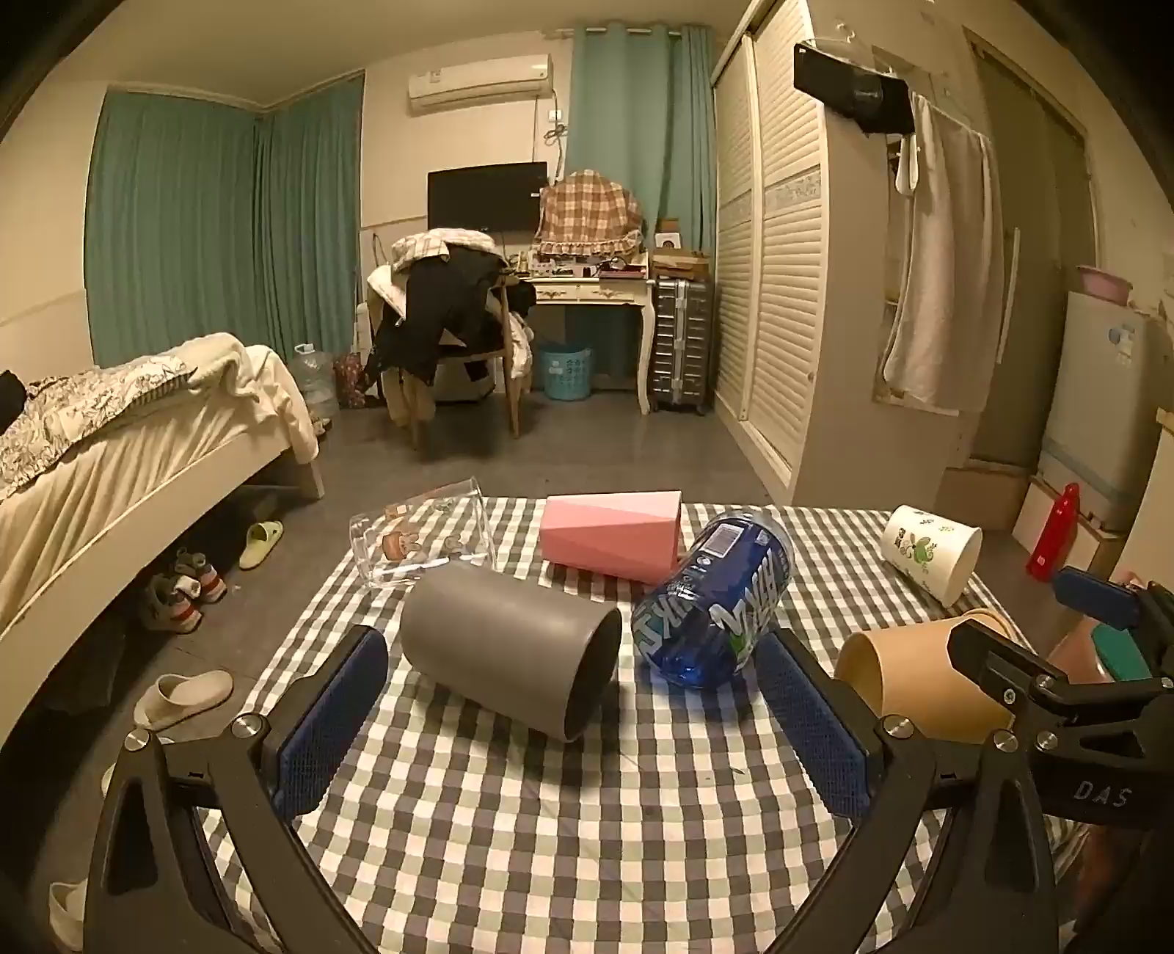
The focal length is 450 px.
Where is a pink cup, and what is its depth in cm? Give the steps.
Position in the image: (610, 536)
Opposite edges: (539, 540), (681, 537)
Size in pixels = sqrt((681 - 539)**2 + (540 - 537)**2) = 142 px
Actual size ~ 10.0 cm
Distance from the camera = focal length * actual size / size in pixels = 450 * 10.0 / 142 = 31.7 cm
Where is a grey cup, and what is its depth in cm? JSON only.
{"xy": [511, 646], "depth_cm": 19.1}
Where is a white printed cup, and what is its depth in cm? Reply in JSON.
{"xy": [932, 551], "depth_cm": 27.1}
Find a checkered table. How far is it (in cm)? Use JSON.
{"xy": [514, 845], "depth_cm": 15.4}
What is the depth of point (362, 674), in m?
0.09
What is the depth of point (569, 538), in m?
0.32
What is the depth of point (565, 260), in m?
2.20
